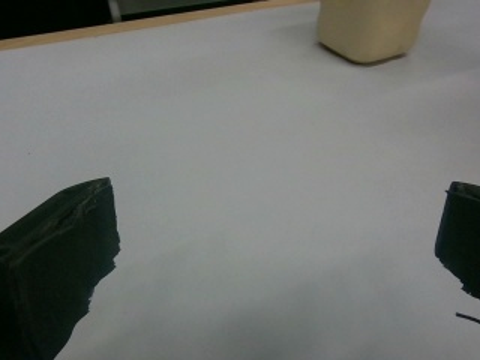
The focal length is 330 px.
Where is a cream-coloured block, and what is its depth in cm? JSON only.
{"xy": [368, 27], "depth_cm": 29.4}
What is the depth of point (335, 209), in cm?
18.8
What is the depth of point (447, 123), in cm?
25.2
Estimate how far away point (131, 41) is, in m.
0.363
